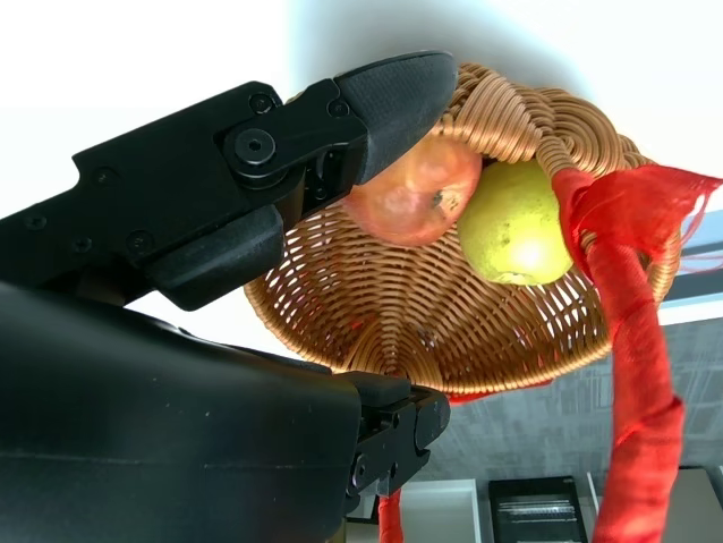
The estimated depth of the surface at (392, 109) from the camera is 92 millimeters.
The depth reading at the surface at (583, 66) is 211 millimeters.
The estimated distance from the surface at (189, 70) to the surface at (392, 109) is 175 millimeters.
